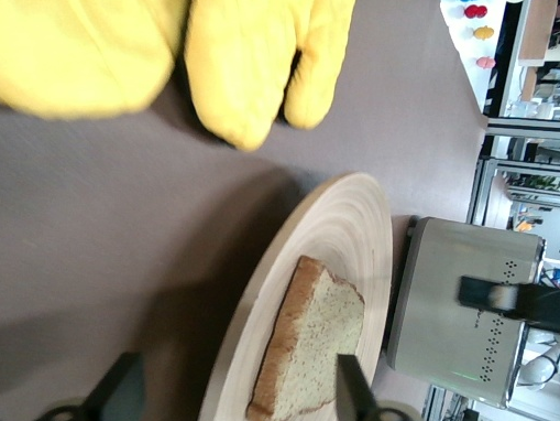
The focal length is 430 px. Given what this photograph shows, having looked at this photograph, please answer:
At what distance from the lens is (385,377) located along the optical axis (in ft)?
2.214

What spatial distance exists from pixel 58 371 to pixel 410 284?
523 mm

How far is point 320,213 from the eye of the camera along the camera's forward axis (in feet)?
0.780

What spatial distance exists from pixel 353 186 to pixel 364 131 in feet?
0.541

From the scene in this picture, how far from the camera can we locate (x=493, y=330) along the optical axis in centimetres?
55.2

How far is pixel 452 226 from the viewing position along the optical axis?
611mm

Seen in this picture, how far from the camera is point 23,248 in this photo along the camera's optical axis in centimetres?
14.5

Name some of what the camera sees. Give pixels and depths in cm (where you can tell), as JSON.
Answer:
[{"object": "plate", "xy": [351, 222], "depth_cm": 30.0}, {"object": "toaster", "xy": [454, 310]}, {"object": "bread", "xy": [311, 342], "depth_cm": 23.1}]

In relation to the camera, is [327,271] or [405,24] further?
[405,24]

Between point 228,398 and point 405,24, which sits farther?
point 405,24

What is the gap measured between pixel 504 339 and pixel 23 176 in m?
0.577

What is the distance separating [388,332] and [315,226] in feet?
1.463

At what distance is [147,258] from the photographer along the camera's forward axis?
0.197 m

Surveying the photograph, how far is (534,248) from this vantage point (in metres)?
0.546

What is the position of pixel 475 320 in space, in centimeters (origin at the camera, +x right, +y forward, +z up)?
(25.7, 56.2, -14.4)

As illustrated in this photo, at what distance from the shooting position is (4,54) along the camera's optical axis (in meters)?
0.117

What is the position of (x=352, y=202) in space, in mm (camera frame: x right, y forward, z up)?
(48, 284, 5)

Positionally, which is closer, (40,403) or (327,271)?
(40,403)
